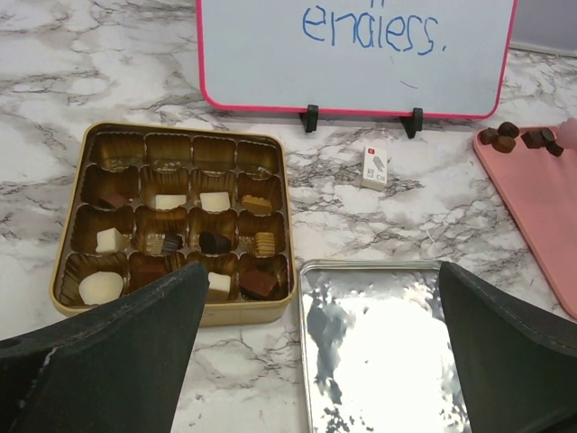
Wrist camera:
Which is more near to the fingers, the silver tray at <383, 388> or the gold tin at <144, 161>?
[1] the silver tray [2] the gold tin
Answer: [1] the silver tray
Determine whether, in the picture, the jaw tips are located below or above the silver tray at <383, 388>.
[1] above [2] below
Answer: [1] above
